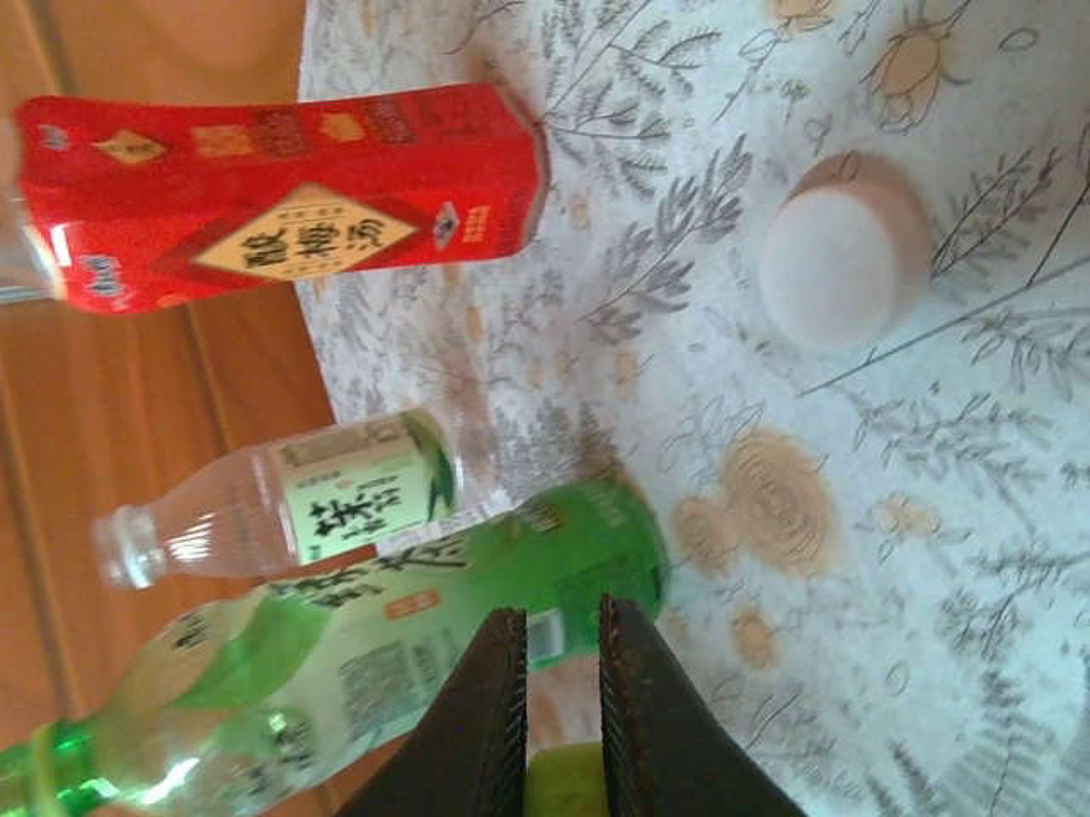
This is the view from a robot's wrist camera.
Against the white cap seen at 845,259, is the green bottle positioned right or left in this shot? left
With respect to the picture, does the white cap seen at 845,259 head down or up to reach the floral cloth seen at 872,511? down
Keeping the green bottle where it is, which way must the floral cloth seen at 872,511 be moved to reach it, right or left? left
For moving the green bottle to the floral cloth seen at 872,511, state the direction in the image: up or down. up
